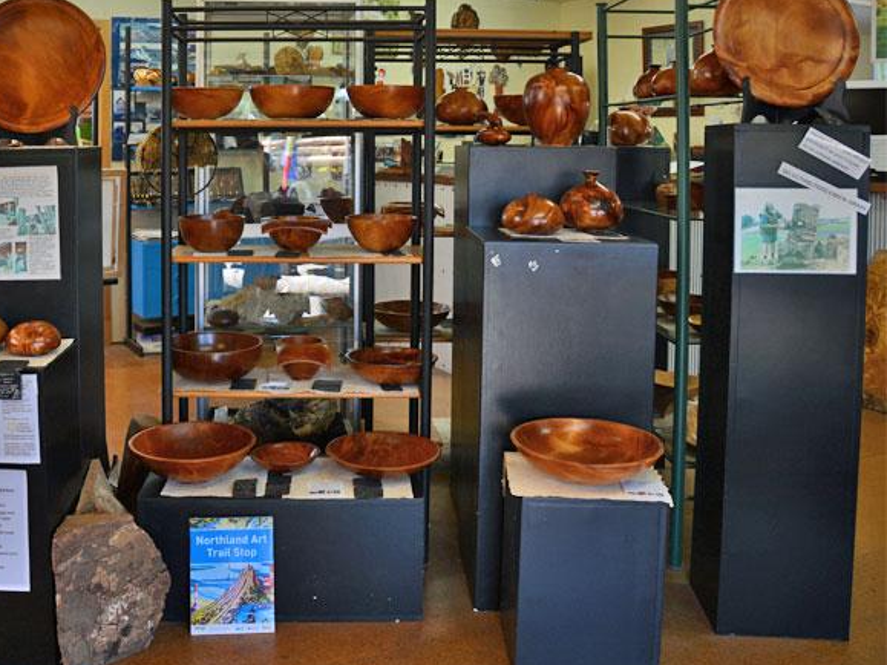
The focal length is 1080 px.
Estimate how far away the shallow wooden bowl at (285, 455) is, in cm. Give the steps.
Opposite edges: (250, 456), (318, 456)
Physical size ≈ 20.0 cm
Size in pixels = 318 - 250 = 68 px
Distance from the camera = focal length * physical size / size in pixels = 1080 * 20.0 / 68 = 317.6 cm
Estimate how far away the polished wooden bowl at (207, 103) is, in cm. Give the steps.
Opposite edges: (170, 100), (241, 99)
Physical size ≈ 21.4 cm
Size in pixels = sqrt((241 - 170)^2 + (100 - 99)^2) = 71 px
Distance from the camera = focal length * physical size / size in pixels = 1080 * 21.4 / 71 = 325.5 cm
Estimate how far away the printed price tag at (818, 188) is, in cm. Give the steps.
Opposite edges: (779, 166), (869, 209)
Physical size ≈ 25.4 cm
Size in pixels = sqrt((869 - 779)^2 + (209 - 166)^2) = 100 px
Distance from the camera = focal length * physical size / size in pixels = 1080 * 25.4 / 100 = 274.3 cm
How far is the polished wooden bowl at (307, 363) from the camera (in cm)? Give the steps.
Opposite edges: (277, 361), (331, 361)
Physical size ≈ 17.2 cm
Size in pixels = 331 - 277 = 54 px
Distance from the camera = focal length * physical size / size in pixels = 1080 * 17.2 / 54 = 344.0 cm
